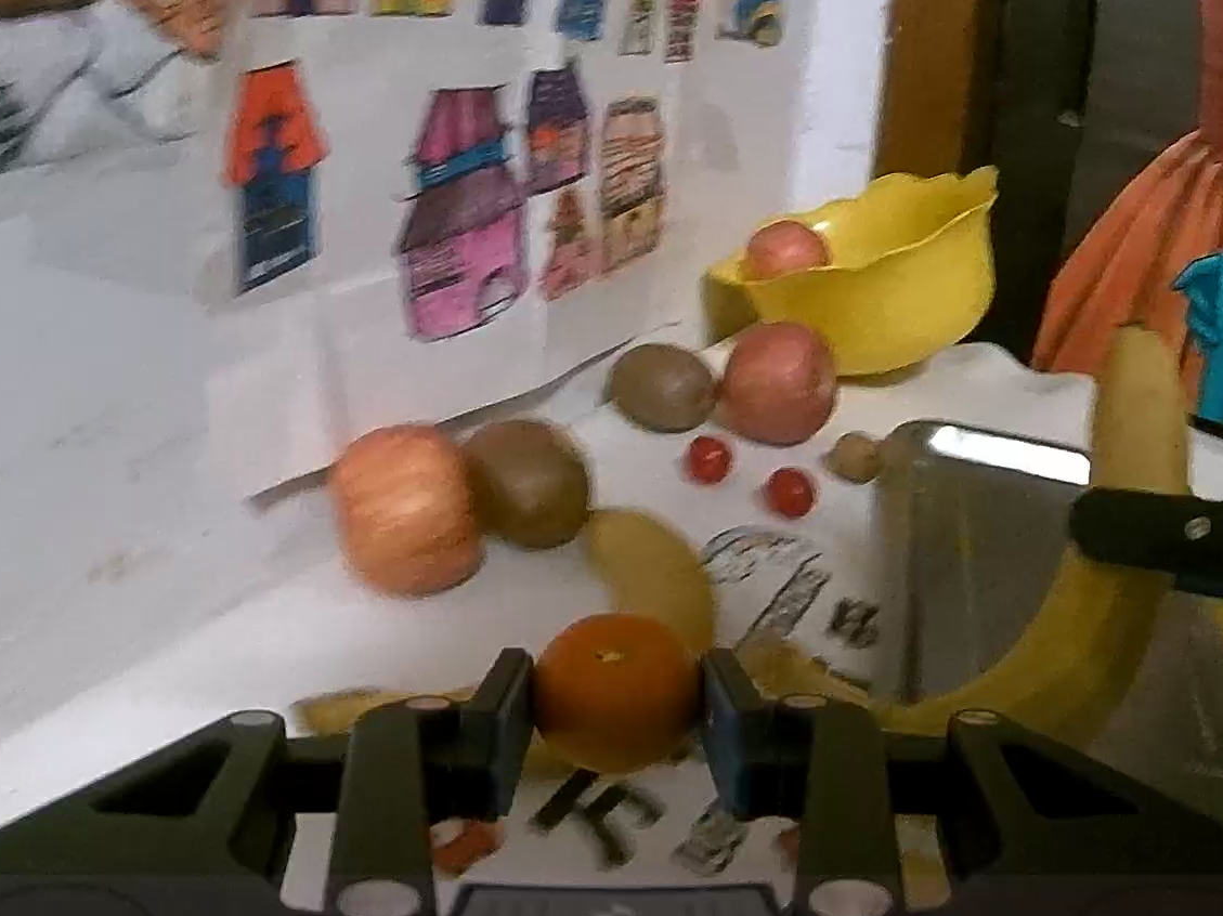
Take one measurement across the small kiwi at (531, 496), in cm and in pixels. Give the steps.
True size ≈ 5.5 cm
Edges: (520, 419), (539, 548)
Size in the image = √((539 - 520)² + (548 - 419)²) = 130 px
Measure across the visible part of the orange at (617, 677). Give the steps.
True size ≈ 2.8 cm
Edges: (617, 613), (617, 773)
Size in the image = 773 - 613 = 160 px
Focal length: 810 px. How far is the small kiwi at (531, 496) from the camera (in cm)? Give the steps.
Depth = focal length × true size / size in the image = 810 × 5.5 / 130 = 34.3 cm
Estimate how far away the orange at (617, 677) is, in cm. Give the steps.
Depth = focal length × true size / size in the image = 810 × 2.8 / 160 = 14.2 cm
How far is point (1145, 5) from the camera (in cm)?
64.5
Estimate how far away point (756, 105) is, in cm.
57.4
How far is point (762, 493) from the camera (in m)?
0.41
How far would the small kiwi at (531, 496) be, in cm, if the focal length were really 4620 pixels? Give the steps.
Depth = focal length × true size / size in the image = 4620 × 5.5 / 130 = 195.5 cm
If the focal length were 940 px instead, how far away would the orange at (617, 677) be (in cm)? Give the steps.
Depth = focal length × true size / size in the image = 940 × 2.8 / 160 = 16.4 cm
